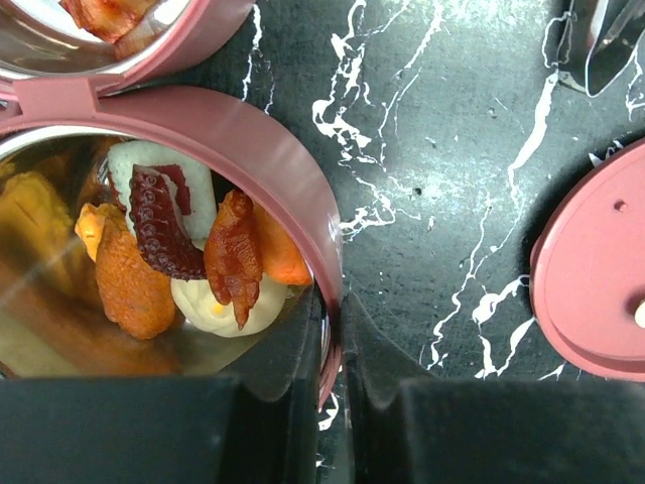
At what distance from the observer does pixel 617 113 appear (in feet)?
0.636

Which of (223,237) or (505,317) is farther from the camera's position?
(505,317)

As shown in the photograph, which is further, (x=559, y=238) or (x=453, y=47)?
(x=559, y=238)

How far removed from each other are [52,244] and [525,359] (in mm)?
262

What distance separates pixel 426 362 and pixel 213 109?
0.195 metres

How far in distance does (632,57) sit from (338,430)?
267mm

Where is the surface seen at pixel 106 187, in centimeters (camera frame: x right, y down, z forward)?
(-9.1, -2.3, 18.6)

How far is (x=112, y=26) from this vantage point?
166 millimetres

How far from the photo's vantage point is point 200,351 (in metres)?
0.204

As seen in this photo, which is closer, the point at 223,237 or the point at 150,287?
the point at 223,237

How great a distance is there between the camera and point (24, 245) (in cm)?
18.8

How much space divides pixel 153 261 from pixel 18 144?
2.33 inches

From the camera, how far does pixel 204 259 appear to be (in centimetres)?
16.9

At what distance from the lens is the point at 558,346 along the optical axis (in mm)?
234

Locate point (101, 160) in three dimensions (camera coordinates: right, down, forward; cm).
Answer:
(-9.0, -3.3, 17.9)

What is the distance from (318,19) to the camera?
0.613 feet

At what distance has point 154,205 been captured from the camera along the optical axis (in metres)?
0.164
